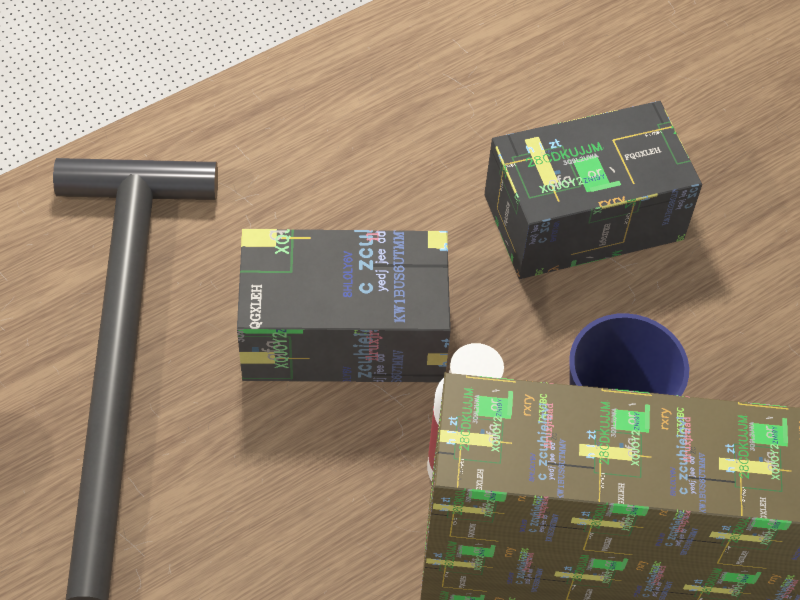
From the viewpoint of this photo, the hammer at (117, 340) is 38.8 inches away.
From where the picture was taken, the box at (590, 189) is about 39.8 inches away.
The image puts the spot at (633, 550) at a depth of 32.6 inches.
